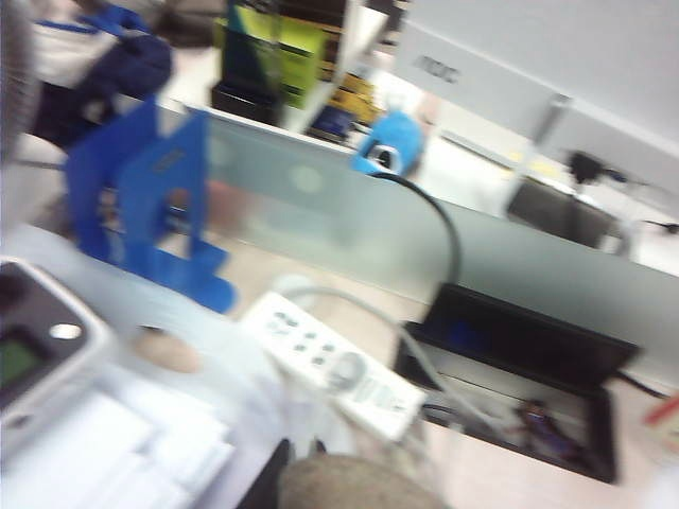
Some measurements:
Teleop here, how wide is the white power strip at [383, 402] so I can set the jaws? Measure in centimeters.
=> 6.0
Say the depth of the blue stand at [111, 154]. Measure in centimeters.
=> 44.3
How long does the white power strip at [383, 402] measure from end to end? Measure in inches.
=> 7.9
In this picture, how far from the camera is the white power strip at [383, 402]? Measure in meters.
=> 0.468
